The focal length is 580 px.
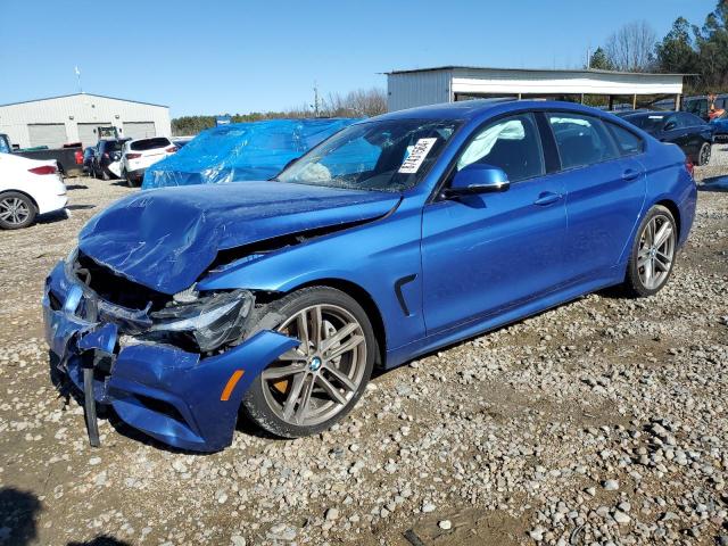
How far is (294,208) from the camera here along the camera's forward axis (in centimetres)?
296

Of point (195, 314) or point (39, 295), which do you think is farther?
point (39, 295)

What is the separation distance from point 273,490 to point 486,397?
1.36 m

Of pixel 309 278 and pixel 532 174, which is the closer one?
pixel 309 278

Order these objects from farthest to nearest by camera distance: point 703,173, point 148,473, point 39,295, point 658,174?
point 703,173 > point 39,295 > point 658,174 > point 148,473

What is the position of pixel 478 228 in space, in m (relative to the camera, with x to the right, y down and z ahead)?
(0.67, -0.26, 3.38)

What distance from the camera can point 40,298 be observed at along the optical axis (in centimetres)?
562

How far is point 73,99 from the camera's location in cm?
4944

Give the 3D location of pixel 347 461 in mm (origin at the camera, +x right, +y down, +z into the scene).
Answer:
(-79, 902, 2773)

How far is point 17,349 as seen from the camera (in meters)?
4.26

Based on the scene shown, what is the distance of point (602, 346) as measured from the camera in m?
3.97

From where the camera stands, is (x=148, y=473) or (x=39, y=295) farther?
(x=39, y=295)

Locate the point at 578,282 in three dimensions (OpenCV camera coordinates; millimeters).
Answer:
(1524, 69, 4113)

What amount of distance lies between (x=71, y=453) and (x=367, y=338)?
1606 millimetres

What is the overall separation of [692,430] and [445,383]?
1.30m

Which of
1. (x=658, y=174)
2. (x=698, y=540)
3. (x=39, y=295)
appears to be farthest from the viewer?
(x=39, y=295)

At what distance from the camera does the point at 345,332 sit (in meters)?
2.96

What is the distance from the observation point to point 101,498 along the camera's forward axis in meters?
2.55

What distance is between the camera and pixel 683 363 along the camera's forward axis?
3.64 metres

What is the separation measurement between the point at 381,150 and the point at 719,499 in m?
2.67

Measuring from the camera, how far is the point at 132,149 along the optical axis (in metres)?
19.1

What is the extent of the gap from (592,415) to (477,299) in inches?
35.0

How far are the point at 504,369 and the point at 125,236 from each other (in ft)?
7.82
